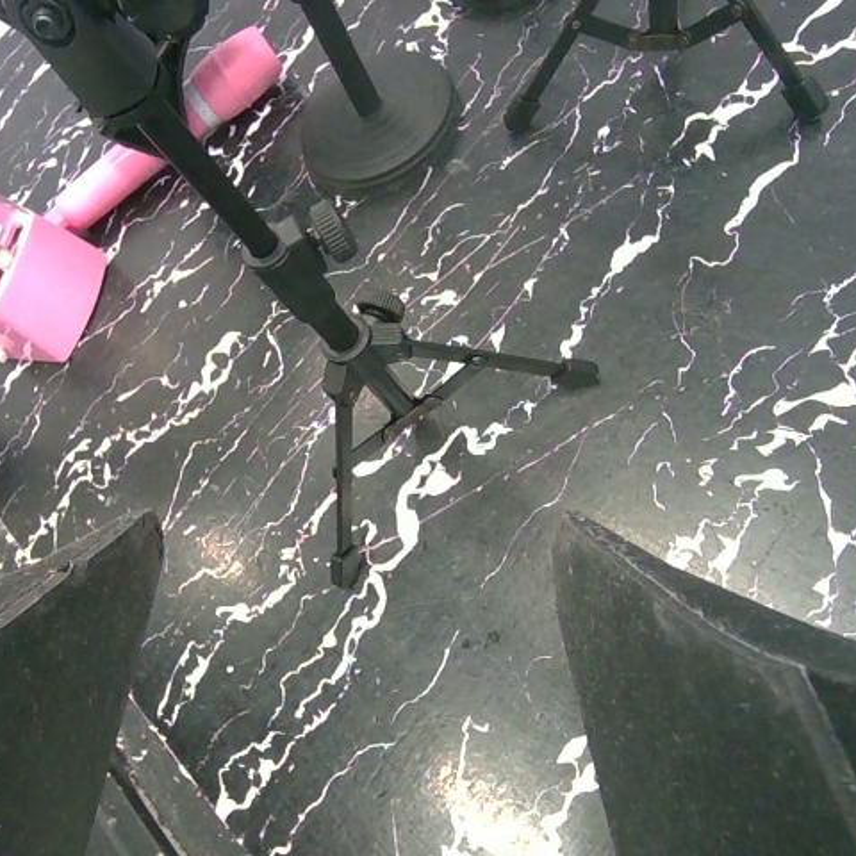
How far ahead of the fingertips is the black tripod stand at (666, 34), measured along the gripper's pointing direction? 12.8 inches
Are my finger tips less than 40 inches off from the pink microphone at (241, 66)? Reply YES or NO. YES
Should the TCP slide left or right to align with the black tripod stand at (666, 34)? Right
